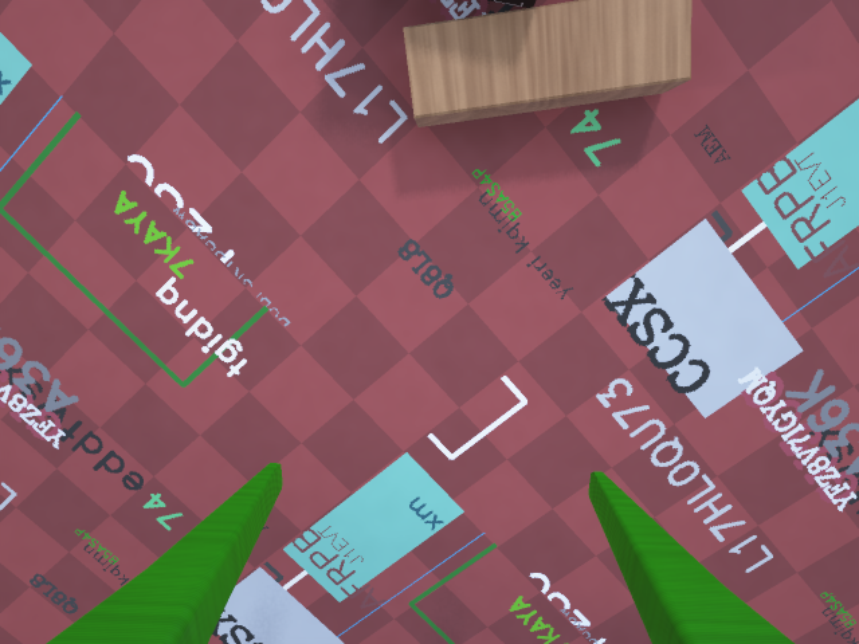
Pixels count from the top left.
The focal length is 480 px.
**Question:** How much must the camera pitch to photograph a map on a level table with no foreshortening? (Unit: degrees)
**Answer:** 15 degrees

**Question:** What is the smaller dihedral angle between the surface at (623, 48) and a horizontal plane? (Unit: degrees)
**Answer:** 0 degrees

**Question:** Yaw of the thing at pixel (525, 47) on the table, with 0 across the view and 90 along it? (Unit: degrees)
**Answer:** 7 degrees

